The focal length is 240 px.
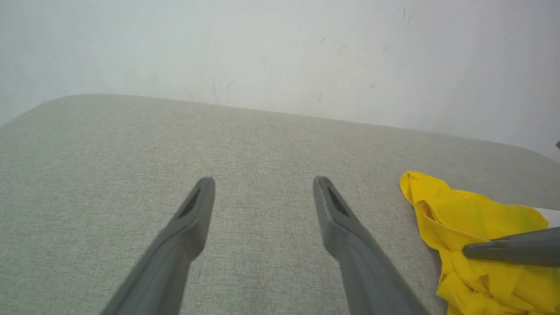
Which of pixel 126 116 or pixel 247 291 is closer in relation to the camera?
pixel 247 291

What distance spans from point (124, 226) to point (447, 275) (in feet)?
0.888

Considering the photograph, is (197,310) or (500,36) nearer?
(197,310)

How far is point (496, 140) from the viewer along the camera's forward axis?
72.6cm

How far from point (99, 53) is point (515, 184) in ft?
2.740

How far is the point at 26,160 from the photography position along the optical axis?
0.852 ft

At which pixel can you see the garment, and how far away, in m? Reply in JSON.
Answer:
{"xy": [477, 235], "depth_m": 0.214}

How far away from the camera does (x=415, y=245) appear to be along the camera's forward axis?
0.234 metres

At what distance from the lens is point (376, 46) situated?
1.832ft

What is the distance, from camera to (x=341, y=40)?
0.548m

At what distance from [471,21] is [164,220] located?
723 mm

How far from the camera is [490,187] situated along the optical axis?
33.9 centimetres

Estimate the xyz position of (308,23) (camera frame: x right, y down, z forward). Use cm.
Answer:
(6.2, -29.2, 52.5)

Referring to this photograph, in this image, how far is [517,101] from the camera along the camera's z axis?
2.154 ft

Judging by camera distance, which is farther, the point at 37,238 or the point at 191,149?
the point at 191,149

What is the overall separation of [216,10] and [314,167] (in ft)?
1.370

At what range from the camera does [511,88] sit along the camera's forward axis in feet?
2.085

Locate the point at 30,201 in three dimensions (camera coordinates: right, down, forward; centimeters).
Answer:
(-23.2, 4.1, 21.4)
